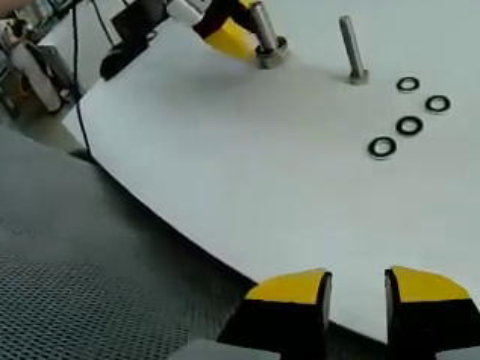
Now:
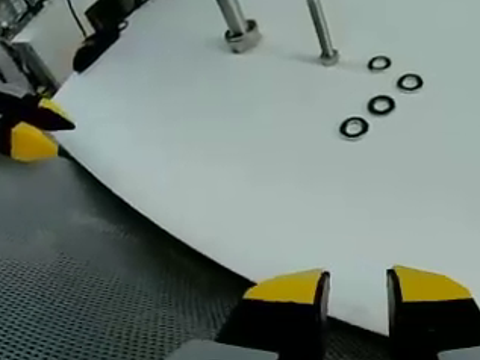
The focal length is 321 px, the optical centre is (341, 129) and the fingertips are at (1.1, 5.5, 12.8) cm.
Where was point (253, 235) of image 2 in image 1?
[276, 247]
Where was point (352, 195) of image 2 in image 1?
[378, 213]
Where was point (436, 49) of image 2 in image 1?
[464, 69]
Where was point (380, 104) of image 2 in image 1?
[409, 125]
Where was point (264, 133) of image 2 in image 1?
[293, 150]
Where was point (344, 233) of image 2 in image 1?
[368, 249]
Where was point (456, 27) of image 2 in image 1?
out of view
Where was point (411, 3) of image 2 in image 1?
[438, 23]
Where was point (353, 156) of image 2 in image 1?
[381, 176]
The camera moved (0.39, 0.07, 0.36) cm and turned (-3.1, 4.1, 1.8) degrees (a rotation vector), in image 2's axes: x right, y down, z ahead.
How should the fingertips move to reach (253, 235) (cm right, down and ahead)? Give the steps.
In image 1: (276, 247)
Lens distortion: small
With the camera's turn undone = (276, 247) rotated by (3.1, -4.1, -1.8) degrees = (257, 232)
Parallax in x = 257 - 253 = 4 px, too small to triangulate
Depth by eye ≈ 17.8 cm
Right of the camera ≈ -5.2 cm
Down from the camera ≈ 6.3 cm
Offset = (right, down, depth) - fingertips = (-5.2, 6.3, 17.8) - (1.1, 5.5, 12.8) = (-6.3, 0.8, 5.0) cm
Would closing now pinch that exact spot? no
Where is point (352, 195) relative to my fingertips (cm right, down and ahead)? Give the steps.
In image 1: (378, 213)
Lens distortion: small
With the camera's turn undone = (378, 213) rotated by (3.1, -4.1, -1.8) degrees = (357, 193)
Parallax in x = 357 - 352 = 5 px, too small to triangulate
Depth by eye ≈ 18.3 cm
Right of the camera = (x - centre x) × depth / focal length = (352 - 341) × 18.3 / 321 = 0.6 cm
Down from the camera = (y - centre y) × depth / focal length = (195 - 129) × 18.3 / 321 = 3.8 cm
Offset = (right, down, depth) - fingertips = (0.6, 3.8, 18.3) - (1.1, 5.5, 12.8) = (-0.5, -1.7, 5.5) cm
Would closing now pinch that exact spot? no
